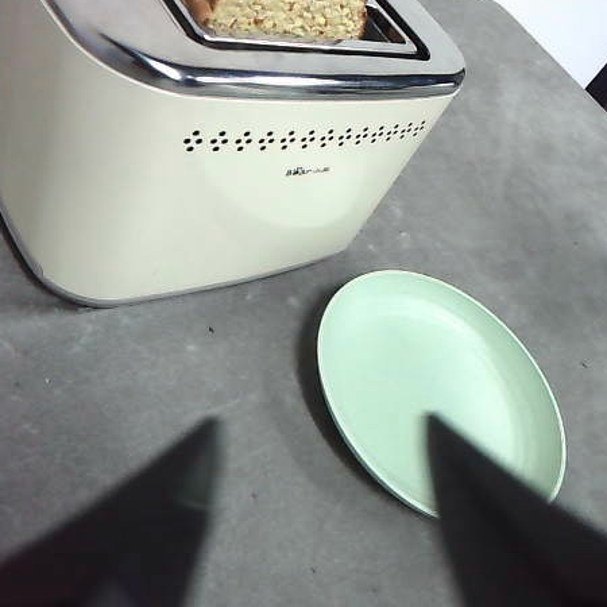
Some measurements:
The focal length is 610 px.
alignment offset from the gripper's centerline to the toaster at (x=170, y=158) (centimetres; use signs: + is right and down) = [-7.1, -2.7]
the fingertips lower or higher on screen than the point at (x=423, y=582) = higher
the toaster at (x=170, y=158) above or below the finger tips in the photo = above
